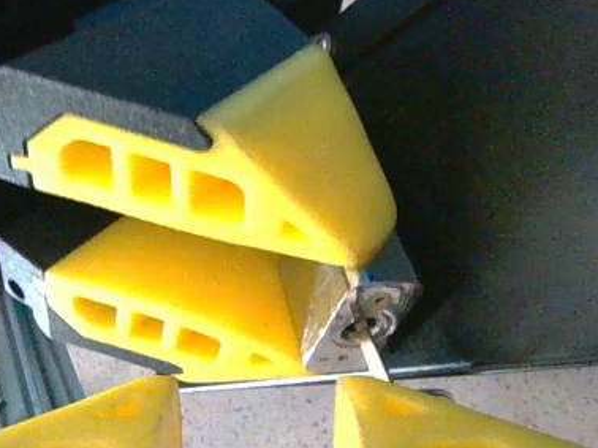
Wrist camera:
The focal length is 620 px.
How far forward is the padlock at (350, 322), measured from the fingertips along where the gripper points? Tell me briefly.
Looks like 22 millimetres.
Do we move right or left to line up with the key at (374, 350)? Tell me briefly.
Right for the key at (374, 350).
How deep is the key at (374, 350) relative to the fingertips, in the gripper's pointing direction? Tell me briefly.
Roughly 22 millimetres ahead of the tips.
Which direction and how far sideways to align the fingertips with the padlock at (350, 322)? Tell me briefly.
17 millimetres right.
